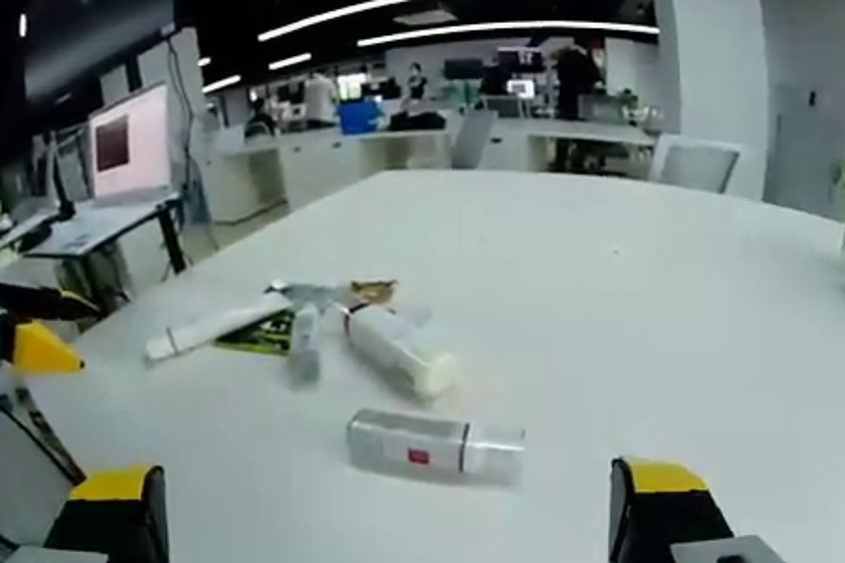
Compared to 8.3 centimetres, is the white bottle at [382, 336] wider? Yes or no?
no
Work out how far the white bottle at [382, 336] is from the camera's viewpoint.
The depth is 0.354 metres.
